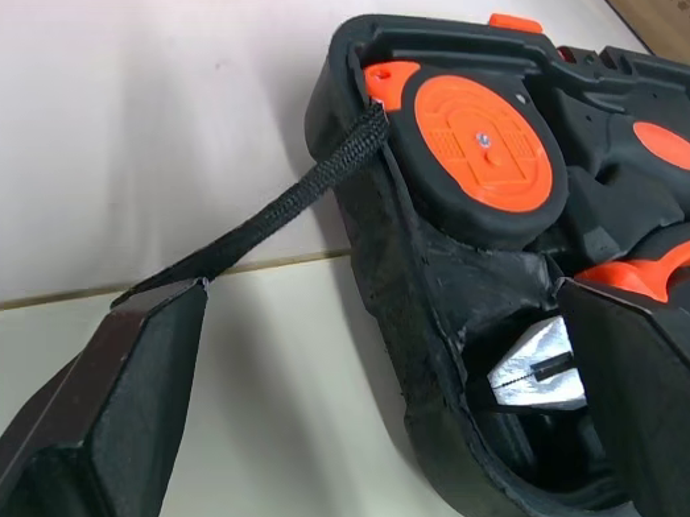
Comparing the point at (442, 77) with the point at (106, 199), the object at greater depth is the point at (442, 77).
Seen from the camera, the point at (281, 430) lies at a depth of 11.3 cm.
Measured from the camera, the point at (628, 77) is 20.5 cm away.
